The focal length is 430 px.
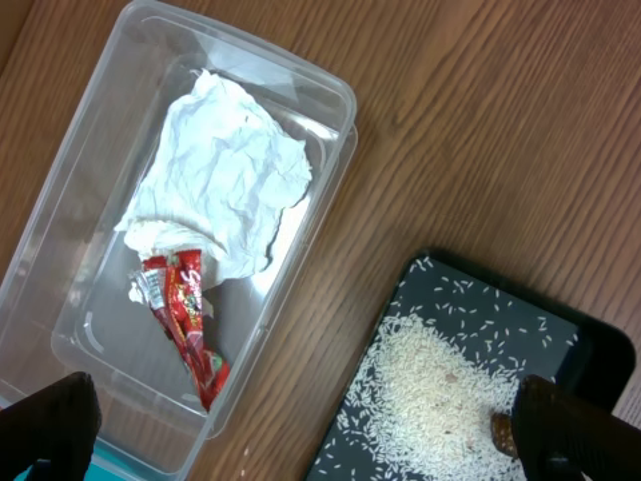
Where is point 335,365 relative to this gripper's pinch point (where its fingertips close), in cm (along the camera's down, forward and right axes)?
(7.9, 30.0, 1.8)

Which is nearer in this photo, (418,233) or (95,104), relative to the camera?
(95,104)

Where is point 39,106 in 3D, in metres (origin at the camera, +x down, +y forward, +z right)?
(-0.136, 0.424, -0.285)

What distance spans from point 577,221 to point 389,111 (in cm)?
18.7

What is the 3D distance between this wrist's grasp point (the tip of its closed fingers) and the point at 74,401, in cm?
4.6

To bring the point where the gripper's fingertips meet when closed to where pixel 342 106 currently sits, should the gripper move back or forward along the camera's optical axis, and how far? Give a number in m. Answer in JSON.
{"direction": "forward", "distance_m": 0.212}

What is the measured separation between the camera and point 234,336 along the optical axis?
0.402 meters

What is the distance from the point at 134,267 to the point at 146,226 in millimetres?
59

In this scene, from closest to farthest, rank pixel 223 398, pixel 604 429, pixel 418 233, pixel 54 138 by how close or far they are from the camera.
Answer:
1. pixel 604 429
2. pixel 223 398
3. pixel 418 233
4. pixel 54 138

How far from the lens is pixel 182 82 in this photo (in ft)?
1.301

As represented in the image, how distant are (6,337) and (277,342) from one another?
0.721ft

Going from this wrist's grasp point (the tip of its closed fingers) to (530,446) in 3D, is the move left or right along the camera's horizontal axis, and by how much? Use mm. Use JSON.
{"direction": "right", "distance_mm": 47}

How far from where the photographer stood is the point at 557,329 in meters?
0.373

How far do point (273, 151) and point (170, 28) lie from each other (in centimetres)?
12.4

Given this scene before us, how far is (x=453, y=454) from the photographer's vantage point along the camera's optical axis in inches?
15.00

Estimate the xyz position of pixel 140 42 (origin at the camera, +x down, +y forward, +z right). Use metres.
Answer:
(-0.154, 0.328, -0.140)

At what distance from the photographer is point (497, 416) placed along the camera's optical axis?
0.377 m

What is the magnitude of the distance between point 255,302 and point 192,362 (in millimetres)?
77

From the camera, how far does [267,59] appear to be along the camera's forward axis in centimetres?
30.5

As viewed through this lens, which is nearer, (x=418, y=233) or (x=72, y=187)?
(x=72, y=187)

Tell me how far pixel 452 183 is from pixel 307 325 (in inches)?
7.12

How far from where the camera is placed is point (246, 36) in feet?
0.965

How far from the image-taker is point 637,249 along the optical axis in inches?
14.59

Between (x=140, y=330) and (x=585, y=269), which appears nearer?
(x=585, y=269)

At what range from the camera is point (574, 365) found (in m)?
0.370

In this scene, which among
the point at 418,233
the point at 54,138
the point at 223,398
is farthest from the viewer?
the point at 54,138

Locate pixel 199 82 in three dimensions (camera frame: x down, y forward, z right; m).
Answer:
(-0.144, 0.388, -0.110)
